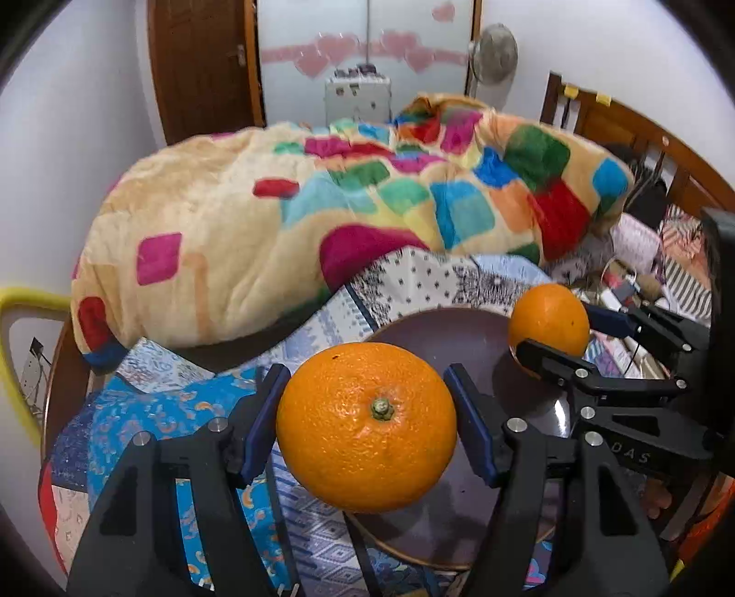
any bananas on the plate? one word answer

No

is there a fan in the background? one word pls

Yes

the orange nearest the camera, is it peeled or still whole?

It's whole, with the peel still on.

How far is the orange at x=366, y=427 from me, looking through this camera (m)? Answer in a sentence.

That's 0.077 m.

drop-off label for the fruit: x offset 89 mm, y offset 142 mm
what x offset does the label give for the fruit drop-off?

89 mm

